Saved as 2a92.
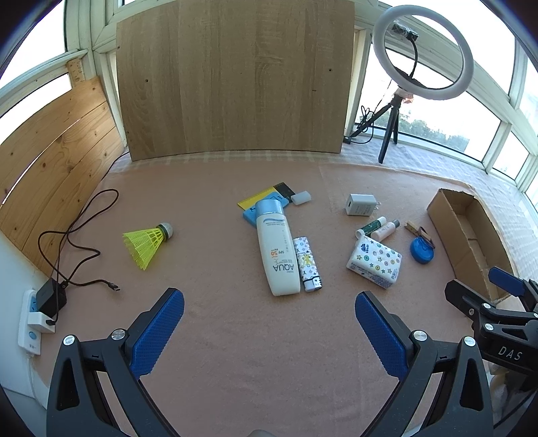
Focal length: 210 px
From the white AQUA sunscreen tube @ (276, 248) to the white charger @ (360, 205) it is 6.7 inches.
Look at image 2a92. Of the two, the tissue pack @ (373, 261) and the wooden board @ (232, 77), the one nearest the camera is the tissue pack.
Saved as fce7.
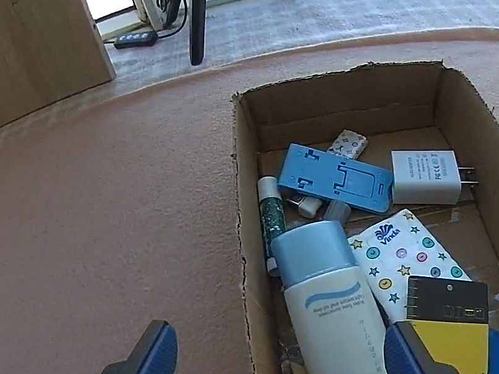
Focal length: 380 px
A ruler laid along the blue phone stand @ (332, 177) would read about 3.1 inches.
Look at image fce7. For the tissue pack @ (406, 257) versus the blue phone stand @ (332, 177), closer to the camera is the tissue pack.
